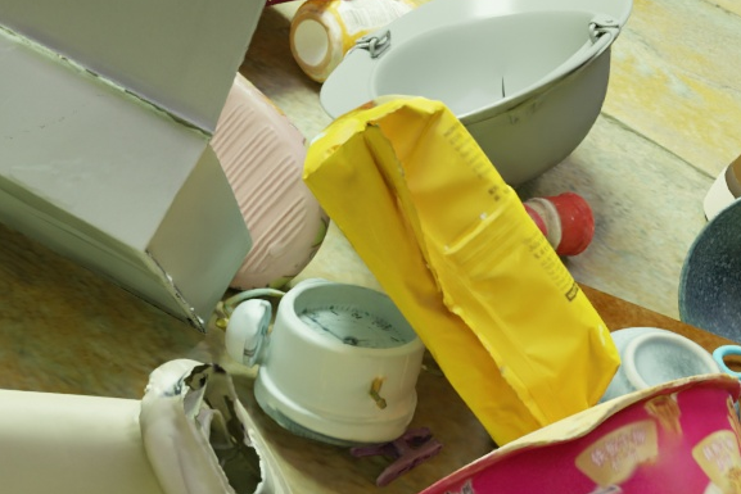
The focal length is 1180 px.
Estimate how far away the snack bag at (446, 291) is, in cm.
55.7
